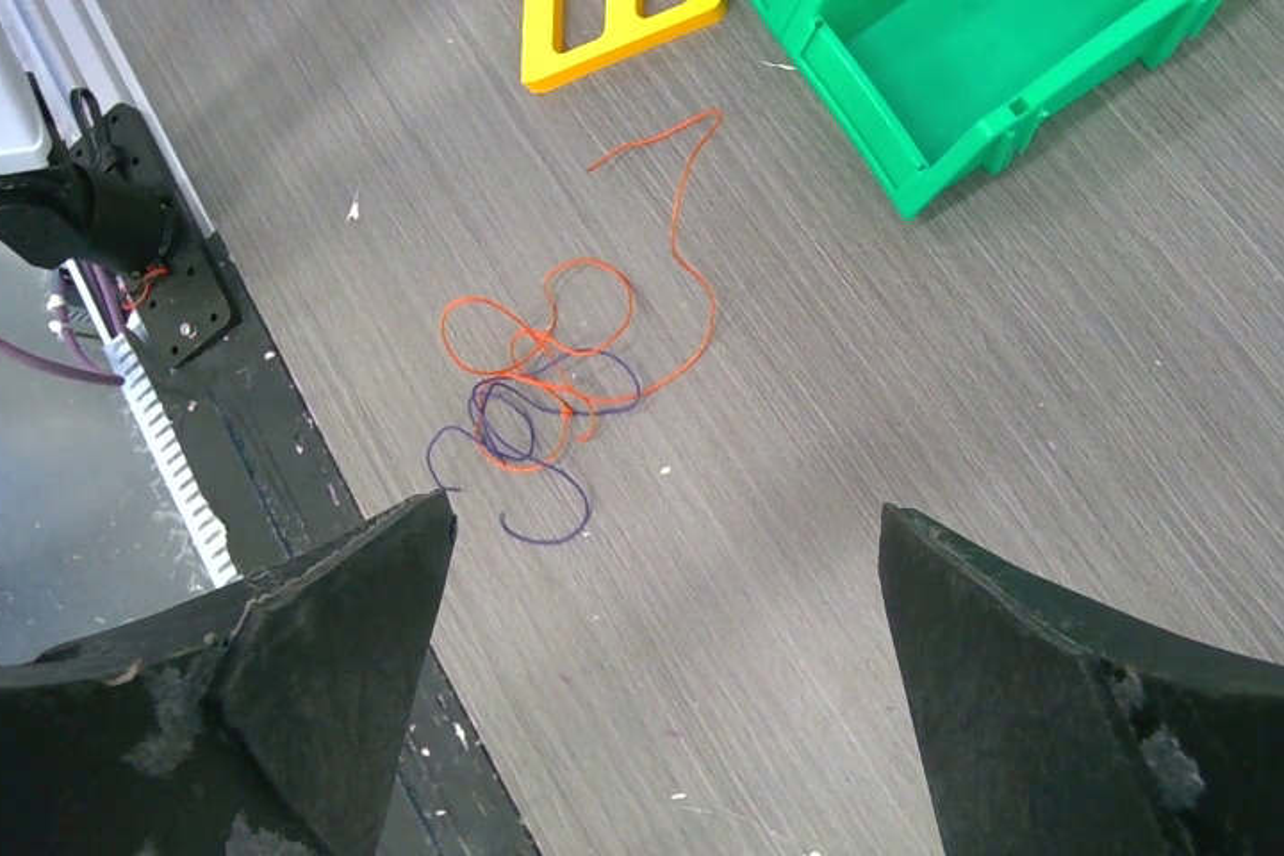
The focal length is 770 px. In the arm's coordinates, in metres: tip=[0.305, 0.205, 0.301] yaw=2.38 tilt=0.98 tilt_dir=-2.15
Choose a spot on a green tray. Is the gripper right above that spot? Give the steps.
Green tray: pixel (942, 75)
Going straight down, the gripper lands at: (803, 499)
Gap right in the image ≈ 0.078 m
Gap up in the image ≈ 0.229 m
Image right, in the arm's axes = (cos(yaw), sin(yaw)) = (cos(2.38), sin(2.38)) = (-0.724, 0.690)
Image up, in the arm's axes = (-sin(yaw), cos(yaw)) = (-0.690, -0.724)
Move = gap right × image right + gap up × image up = 0.078 × (-0.724, 0.690) + 0.229 × (-0.690, -0.724) = (-0.214, -0.112) m
New position = tip + move = (0.305, 0.205) + (-0.214, -0.112) = (0.091, 0.093) m
Distance to move = √((-0.214)² + (-0.112)²) = 0.242 m
Lined up (within 0.02 m)? 0.242 ≥ 0.02, so no
